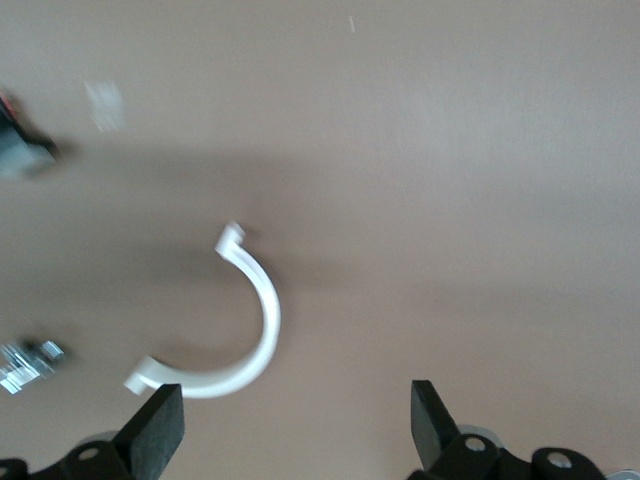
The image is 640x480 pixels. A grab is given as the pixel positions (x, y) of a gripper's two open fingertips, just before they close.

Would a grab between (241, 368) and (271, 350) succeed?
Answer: No

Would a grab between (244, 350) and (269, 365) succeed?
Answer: Yes

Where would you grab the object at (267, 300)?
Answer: [[240, 350], [271, 368]]

